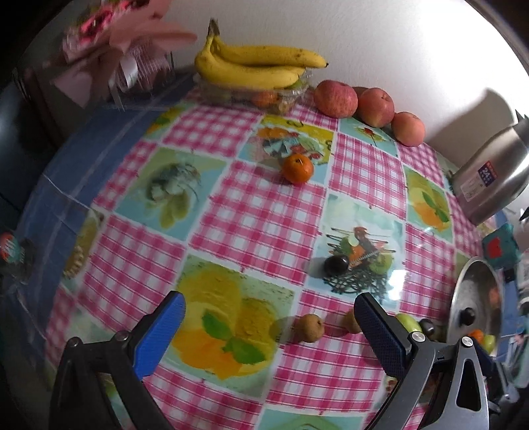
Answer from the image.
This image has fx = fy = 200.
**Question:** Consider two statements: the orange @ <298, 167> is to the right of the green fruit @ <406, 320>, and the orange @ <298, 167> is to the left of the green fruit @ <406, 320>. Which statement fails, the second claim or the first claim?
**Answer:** the first claim

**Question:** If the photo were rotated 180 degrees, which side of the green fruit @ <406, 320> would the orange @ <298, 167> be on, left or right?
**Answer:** right

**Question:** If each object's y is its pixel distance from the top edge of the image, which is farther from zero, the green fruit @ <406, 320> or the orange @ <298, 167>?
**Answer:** the green fruit

